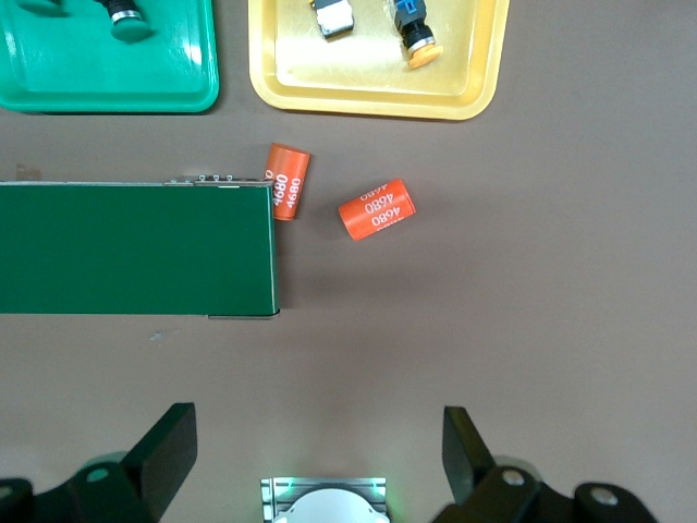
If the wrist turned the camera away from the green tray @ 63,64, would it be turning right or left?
right
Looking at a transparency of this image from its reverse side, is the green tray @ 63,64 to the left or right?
right
